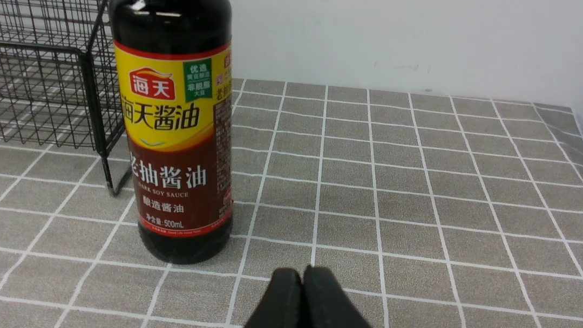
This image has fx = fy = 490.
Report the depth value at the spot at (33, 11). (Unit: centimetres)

About 56.4 centimetres.

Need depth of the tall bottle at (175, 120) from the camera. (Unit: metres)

About 0.251 metres.

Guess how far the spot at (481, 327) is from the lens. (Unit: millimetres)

About 309 millimetres.

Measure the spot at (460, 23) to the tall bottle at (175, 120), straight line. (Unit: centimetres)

About 41.7 centimetres.

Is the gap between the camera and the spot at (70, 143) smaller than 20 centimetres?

No.

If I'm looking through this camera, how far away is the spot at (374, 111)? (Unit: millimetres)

About 542 millimetres.

